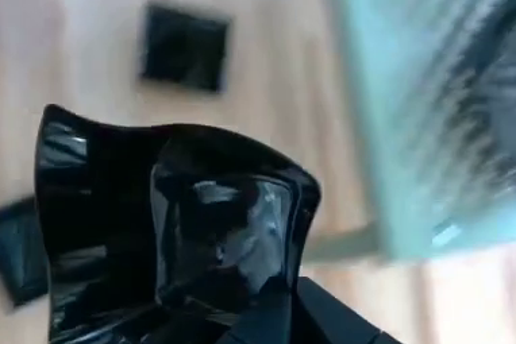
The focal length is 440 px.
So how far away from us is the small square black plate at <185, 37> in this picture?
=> About 317 mm.
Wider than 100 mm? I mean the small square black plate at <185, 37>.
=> No.
